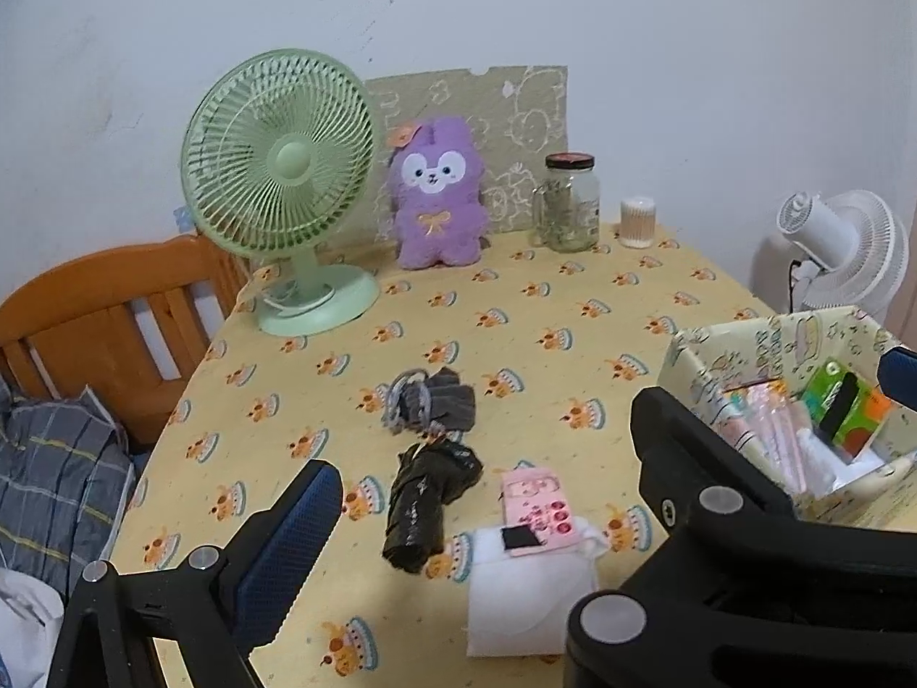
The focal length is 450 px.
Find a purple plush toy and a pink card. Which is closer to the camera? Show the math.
Purple plush toy: pixel (435, 170), depth ≈ 58.4 cm
Pink card: pixel (532, 494), depth ≈ 27.5 cm
Compare the depths: 27.5 < 58.4
Answer: pink card
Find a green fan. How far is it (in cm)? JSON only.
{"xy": [282, 140], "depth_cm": 34.5}
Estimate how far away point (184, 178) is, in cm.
30.6
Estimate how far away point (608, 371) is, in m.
0.41
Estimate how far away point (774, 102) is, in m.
0.69
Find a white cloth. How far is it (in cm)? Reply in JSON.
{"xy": [524, 598], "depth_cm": 21.0}
